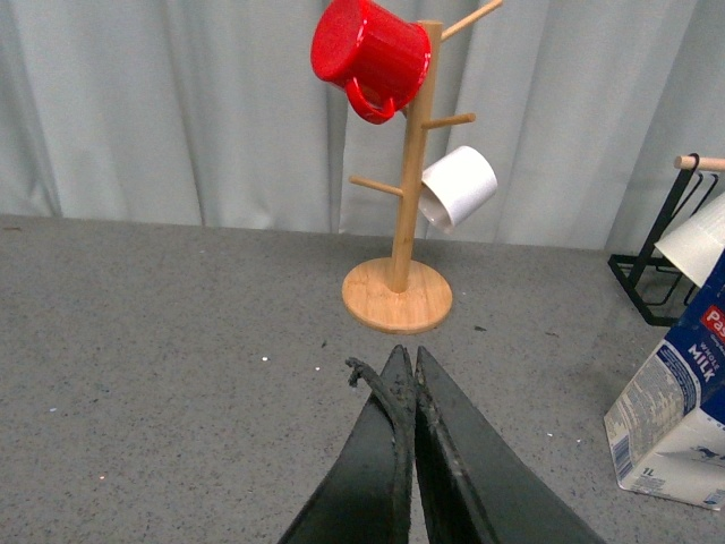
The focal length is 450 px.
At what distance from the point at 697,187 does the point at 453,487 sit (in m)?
0.591

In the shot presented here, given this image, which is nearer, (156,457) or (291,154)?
(156,457)

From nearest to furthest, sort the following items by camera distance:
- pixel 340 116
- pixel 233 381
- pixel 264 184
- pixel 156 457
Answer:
pixel 156 457
pixel 233 381
pixel 340 116
pixel 264 184

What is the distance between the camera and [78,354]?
1.426 ft

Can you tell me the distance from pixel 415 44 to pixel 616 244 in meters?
0.489

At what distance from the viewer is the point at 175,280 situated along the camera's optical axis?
53.6 cm

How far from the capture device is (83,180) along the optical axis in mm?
608

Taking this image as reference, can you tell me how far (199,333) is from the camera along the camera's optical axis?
1.532ft

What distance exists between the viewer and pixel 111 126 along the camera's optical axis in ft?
1.845

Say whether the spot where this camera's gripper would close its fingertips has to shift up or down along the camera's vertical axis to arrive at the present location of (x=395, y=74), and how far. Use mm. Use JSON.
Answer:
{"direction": "up", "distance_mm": 174}

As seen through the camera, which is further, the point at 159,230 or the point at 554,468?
the point at 159,230

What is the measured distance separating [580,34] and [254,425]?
0.528 m

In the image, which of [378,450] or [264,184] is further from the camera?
[264,184]

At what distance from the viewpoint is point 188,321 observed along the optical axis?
1.581 ft

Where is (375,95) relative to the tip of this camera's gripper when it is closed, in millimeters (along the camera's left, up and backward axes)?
(-1, 161, -249)

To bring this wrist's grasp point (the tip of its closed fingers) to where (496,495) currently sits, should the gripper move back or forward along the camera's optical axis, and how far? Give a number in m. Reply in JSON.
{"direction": "back", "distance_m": 0.042}

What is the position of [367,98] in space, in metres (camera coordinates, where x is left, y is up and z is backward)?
(-0.005, 0.141, -0.351)

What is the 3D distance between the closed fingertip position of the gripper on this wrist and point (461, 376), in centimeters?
36.1

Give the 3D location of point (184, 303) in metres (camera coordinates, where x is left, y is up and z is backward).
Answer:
(0.198, -0.027, -0.505)

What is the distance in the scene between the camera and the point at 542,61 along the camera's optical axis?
20.26 inches

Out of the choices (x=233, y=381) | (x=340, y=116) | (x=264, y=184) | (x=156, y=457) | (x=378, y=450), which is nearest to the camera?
(x=378, y=450)

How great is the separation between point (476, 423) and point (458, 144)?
20.57 inches

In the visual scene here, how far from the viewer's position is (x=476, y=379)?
1.450ft

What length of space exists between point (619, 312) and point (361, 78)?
1.376 ft

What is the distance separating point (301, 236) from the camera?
2.073ft

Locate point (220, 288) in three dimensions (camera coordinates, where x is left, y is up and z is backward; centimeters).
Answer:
(16.5, -1.1, -52.9)

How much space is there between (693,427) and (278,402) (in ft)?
1.025
